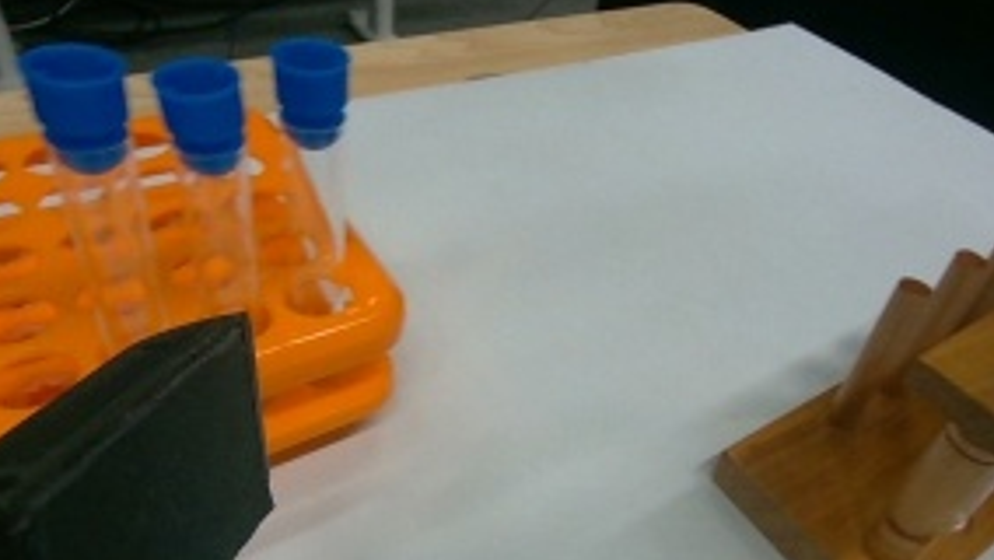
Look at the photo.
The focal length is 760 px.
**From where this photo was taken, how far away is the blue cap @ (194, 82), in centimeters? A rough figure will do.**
About 15 cm.

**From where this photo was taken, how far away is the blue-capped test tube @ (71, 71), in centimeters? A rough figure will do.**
About 13 cm.

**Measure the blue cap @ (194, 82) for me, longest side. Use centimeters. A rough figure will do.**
About 2 cm.

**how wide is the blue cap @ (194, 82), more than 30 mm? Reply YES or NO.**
NO.

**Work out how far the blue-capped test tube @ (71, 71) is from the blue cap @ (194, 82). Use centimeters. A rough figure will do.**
About 2 cm.

